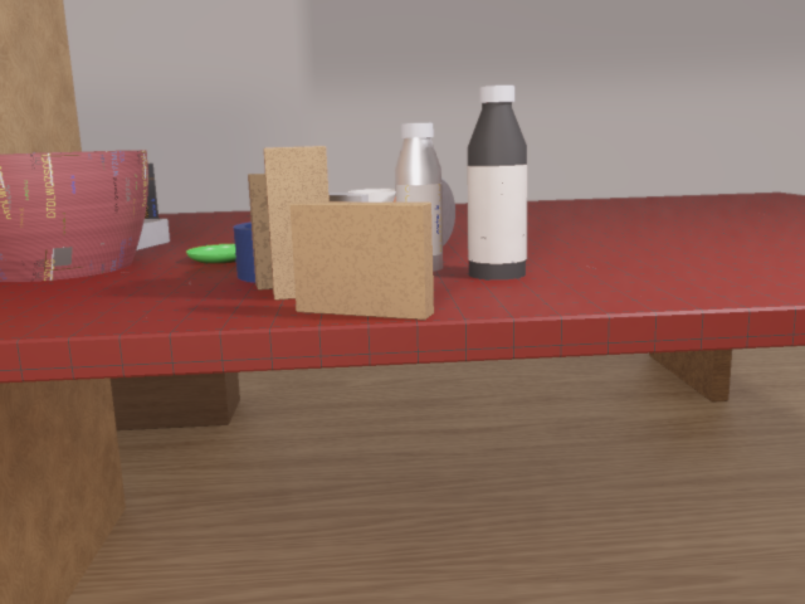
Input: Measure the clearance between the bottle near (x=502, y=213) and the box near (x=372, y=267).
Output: about 134 millimetres
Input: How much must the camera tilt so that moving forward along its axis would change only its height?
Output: about 77 degrees
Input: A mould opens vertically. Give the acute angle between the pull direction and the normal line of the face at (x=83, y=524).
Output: about 90 degrees
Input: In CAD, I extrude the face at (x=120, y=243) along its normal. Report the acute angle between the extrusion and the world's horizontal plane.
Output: about 20 degrees
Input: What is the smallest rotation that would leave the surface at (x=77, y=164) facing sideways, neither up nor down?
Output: about 1 degree
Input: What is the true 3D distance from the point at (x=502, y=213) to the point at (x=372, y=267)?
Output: about 166 millimetres
